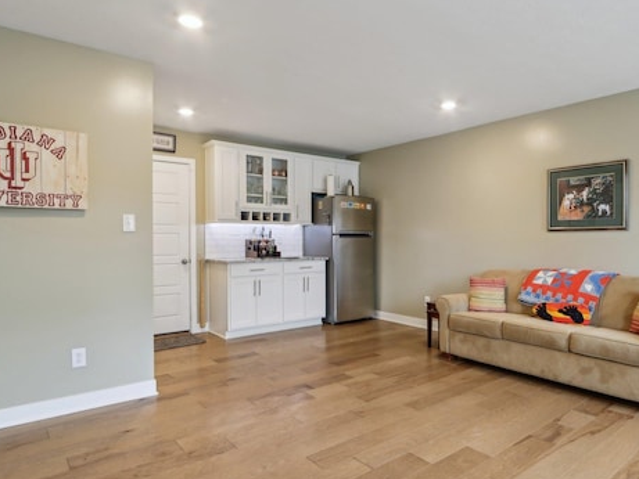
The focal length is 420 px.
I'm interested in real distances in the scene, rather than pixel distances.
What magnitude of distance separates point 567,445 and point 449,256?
2942 millimetres

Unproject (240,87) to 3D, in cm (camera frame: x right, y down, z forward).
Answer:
(-67, -132, 376)

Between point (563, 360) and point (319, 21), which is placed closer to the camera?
point (319, 21)

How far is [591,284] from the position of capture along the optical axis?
3.40 meters

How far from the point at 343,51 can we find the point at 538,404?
2865 mm

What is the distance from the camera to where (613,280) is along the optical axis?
11.0ft

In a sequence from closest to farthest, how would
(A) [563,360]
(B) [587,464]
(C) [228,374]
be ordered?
(B) [587,464]
(A) [563,360]
(C) [228,374]

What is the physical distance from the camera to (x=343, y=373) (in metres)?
3.62

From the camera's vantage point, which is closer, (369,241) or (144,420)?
(144,420)

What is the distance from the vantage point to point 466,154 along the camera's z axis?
4.83 metres

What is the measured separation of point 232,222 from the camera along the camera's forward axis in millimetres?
5373

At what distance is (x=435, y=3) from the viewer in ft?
7.61

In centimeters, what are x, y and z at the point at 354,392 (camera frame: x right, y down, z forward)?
(27, 117, 315)

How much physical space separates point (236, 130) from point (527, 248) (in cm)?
364

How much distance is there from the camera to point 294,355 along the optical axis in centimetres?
423

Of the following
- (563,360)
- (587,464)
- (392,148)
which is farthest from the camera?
(392,148)

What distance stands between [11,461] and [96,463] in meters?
0.46

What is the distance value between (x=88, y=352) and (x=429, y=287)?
12.3 feet

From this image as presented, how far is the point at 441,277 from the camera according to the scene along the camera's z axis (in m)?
5.11

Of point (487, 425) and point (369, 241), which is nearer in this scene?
point (487, 425)

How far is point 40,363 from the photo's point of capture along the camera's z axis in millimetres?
2906

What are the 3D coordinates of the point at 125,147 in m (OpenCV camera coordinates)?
(-1.38, -0.66, 3.19)

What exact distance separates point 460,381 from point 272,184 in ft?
11.3
